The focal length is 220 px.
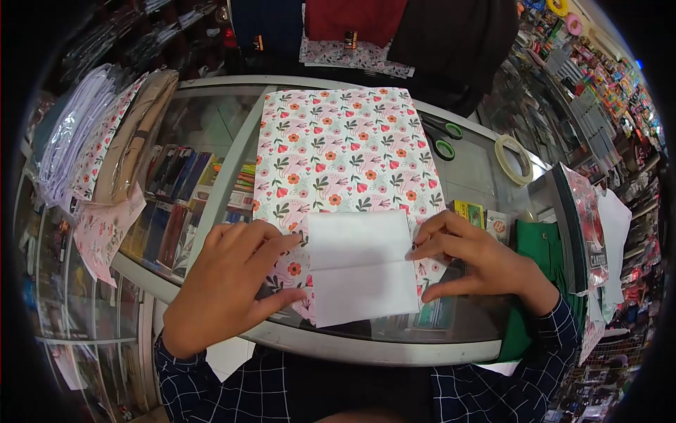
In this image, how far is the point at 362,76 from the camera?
4.757 feet

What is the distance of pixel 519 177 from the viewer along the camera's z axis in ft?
0.91

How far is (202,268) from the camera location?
0.15 metres

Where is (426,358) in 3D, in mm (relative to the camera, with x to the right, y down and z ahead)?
(90, 152, 188)

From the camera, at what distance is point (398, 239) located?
227 mm

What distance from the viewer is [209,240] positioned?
0.552 ft

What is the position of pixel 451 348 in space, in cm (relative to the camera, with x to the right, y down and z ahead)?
(12.3, 14.8, 19.2)

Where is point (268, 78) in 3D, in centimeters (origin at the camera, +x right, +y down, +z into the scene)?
(-12.9, -24.0, 29.9)

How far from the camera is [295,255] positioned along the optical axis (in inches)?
8.36

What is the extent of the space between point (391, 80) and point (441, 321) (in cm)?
185.3

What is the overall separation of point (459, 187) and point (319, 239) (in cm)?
170.2

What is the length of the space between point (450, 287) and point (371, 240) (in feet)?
0.32

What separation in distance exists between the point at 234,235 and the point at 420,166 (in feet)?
0.74

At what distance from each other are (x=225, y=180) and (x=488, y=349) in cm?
39.6

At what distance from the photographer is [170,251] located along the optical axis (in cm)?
38.5

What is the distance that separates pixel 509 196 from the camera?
54.41 inches

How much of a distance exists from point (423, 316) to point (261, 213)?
36.8 cm

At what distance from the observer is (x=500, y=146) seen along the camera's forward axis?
28.7 centimetres
